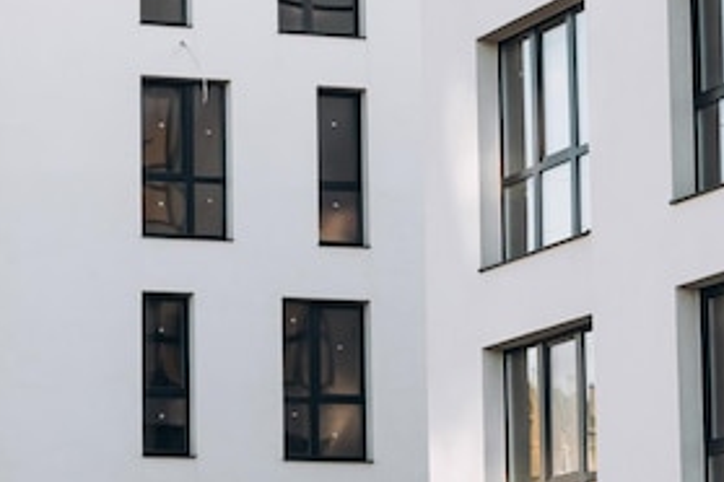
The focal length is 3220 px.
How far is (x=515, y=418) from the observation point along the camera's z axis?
26.8m

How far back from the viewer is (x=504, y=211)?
27117 millimetres

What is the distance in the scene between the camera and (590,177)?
2559cm

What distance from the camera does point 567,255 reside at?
2585 centimetres

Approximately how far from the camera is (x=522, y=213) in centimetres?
2689

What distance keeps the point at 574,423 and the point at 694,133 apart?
109 inches

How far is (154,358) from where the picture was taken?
117ft

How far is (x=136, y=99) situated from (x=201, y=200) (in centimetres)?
140

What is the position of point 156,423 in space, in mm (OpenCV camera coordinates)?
(-2268, 2025, 35636)

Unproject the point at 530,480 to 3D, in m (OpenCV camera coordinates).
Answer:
(1.38, 1.96, 26.45)

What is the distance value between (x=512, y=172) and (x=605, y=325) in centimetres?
236

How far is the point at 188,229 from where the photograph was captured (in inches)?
1420

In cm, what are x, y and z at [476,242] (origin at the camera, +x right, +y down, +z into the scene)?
(96, 1, 2717)

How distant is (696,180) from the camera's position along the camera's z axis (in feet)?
80.0

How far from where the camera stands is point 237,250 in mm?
36130
